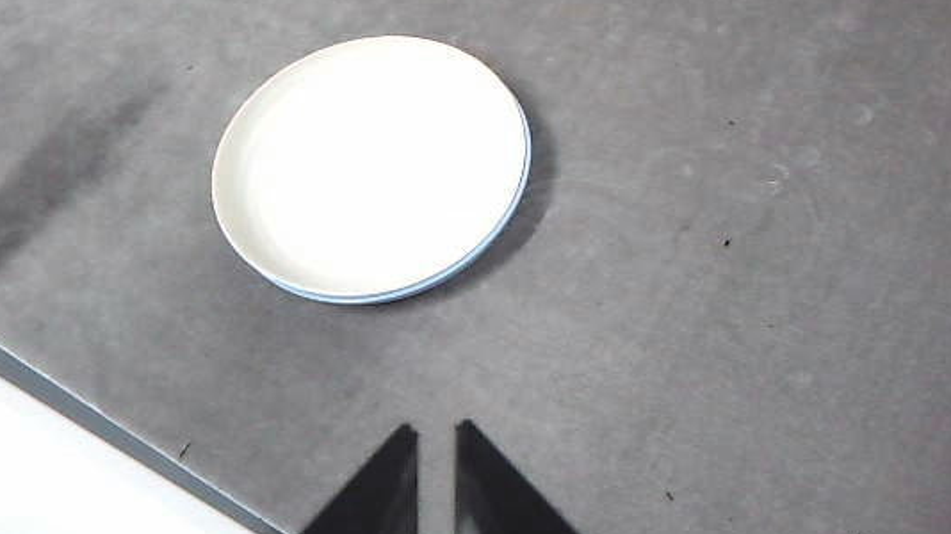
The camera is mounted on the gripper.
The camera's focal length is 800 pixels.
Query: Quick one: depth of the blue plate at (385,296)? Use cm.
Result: 46.3
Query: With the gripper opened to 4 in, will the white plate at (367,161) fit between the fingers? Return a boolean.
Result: false
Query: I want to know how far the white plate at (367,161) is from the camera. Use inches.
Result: 21.1
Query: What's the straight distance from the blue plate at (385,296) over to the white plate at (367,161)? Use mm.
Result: 115
